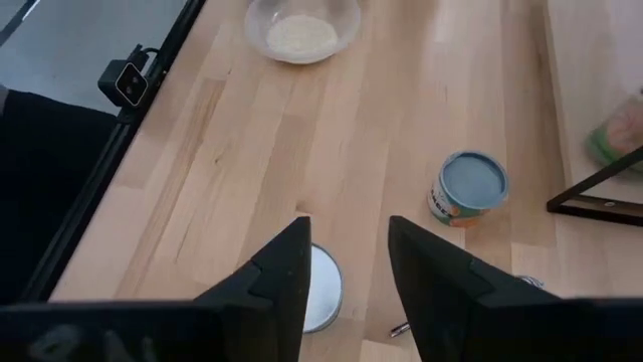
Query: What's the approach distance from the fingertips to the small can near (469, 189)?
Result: approx. 203 millimeters
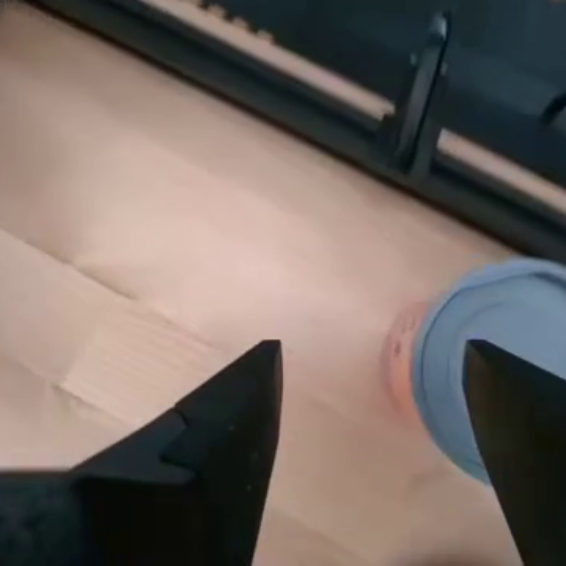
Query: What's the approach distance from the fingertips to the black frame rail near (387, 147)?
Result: approx. 124 millimeters
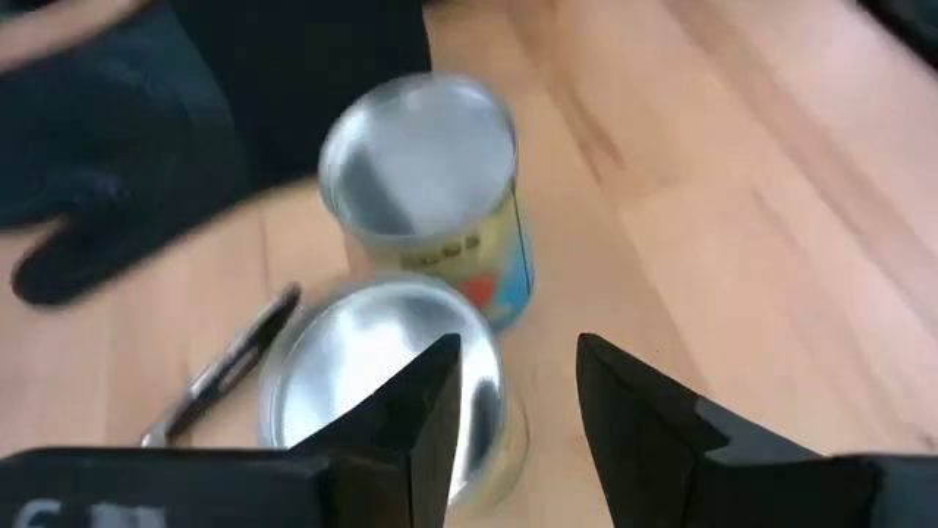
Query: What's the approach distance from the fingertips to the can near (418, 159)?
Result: approx. 66 millimeters
